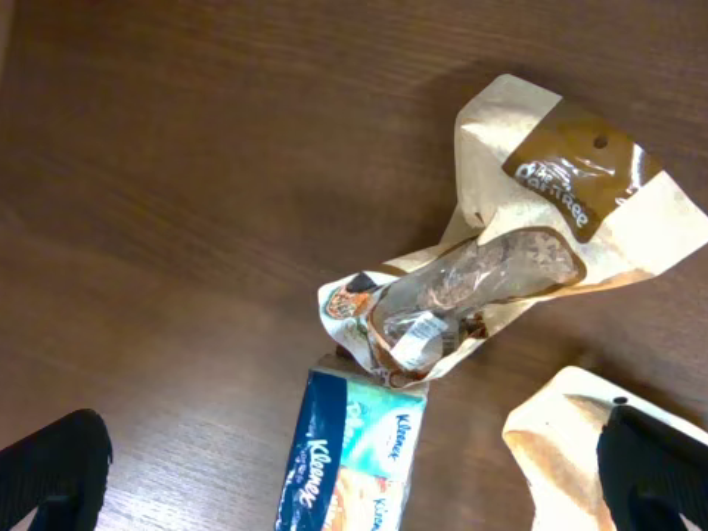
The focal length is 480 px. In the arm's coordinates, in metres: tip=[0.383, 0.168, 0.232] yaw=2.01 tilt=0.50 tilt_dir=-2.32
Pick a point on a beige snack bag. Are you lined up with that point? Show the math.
Beige snack bag: at (578, 220)
Going straight down, the gripper lands at: (430, 324)
Gap right in the image ≈ 0.086 m
Gap up in the image ≈ 0.062 m
Image right, in the arm's axes = (cos(yaw), sin(yaw)) = (cos(2.01), sin(2.01)) = (-0.425, 0.905)
Image up, in the arm's axes = (-sin(yaw), cos(yaw)) = (-0.905, -0.425)
Move = gap right * image right + gap up * image up = 0.086 * (-0.425, 0.905) + 0.062 * (-0.905, -0.425) = (-0.093, 0.051) m
Target = tip + move = (0.383, 0.168) + (-0.093, 0.051) = (0.290, 0.219) m
Distance to move = sqrt((-0.093)^2 + 0.051^2) = 0.106 m
Lined up (within 0.02 m)? 0.106 >= 0.02, so no
